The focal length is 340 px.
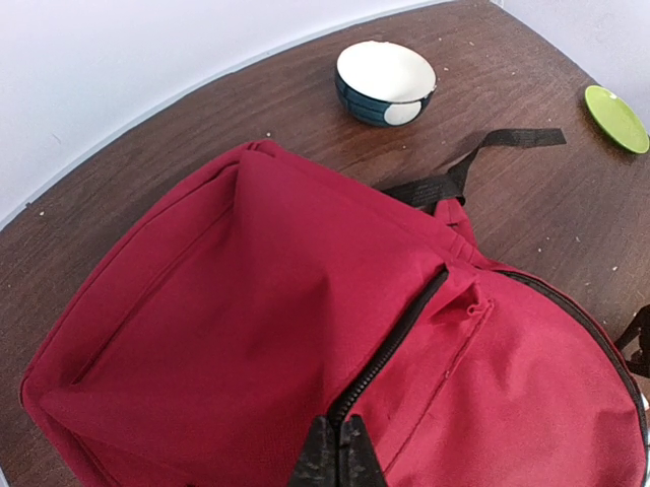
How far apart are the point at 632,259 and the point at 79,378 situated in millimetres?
617

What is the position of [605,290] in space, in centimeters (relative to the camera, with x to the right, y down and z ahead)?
(32.3, 4.4, 31.5)

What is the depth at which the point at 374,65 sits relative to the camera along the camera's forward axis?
34.7 cm

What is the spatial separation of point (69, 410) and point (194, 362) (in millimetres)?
103

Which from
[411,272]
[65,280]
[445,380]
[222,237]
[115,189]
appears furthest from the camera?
[115,189]

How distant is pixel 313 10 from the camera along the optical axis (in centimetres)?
42.4

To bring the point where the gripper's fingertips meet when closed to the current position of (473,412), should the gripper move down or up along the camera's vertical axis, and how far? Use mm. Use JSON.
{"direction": "down", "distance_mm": 38}

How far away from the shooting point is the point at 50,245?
1.004 feet

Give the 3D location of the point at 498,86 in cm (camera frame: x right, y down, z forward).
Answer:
(24.6, -25.0, 42.8)

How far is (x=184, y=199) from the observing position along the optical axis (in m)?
0.251

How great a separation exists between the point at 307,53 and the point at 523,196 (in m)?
0.348

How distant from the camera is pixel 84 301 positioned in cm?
21.3

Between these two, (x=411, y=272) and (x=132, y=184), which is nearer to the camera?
(x=411, y=272)

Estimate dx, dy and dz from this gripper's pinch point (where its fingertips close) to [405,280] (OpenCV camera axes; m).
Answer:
(0.032, -0.041, 0.062)

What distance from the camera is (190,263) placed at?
25.4 cm

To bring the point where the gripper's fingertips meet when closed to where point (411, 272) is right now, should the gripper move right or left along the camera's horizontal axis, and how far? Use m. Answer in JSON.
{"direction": "right", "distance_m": 0.036}

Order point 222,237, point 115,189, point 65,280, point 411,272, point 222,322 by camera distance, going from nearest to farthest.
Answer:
1. point 411,272
2. point 222,322
3. point 222,237
4. point 65,280
5. point 115,189

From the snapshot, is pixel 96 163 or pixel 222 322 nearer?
pixel 222 322

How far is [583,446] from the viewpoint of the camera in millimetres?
153

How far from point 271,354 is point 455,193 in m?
0.251

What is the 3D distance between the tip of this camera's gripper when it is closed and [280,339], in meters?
0.100

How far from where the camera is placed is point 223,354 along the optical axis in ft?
0.680

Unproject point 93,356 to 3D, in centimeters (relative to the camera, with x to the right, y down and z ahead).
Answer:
(-19.1, 8.2, 21.9)

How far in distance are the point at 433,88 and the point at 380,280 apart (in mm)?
269

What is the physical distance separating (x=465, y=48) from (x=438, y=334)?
497mm

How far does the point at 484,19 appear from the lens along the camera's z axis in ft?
1.686

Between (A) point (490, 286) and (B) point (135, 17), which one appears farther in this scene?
(B) point (135, 17)
